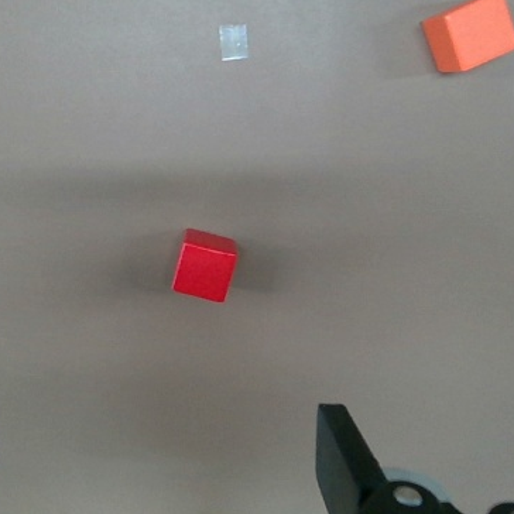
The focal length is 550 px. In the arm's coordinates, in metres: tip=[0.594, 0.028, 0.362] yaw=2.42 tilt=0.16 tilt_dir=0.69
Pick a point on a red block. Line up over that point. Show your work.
Red block: at (208, 259)
Where the gripper would land: (191, 178)
Offset right in the picture ~ 0.016 m
Offset up in the picture ~ -0.063 m
Picture right, in the arm's axes = (cos(yaw), sin(yaw)) = (cos(2.42), sin(2.42)) = (-0.751, 0.661)
Picture up, in the arm's axes = (-sin(yaw), cos(yaw)) = (-0.661, -0.751)
Move = offset right * picture right + offset up * picture up = 0.016 * (-0.751, 0.661) + (-0.063) * (-0.661, -0.751) = (0.030, 0.058) m
Goal = tip + move = (0.594, 0.028) + (0.030, 0.058) = (0.624, 0.086) m
Length of the move = sqrt(0.030**2 + 0.058**2) = 0.065 m
Lined up already (within 0.02 m)? 0.065 >= 0.02, so no
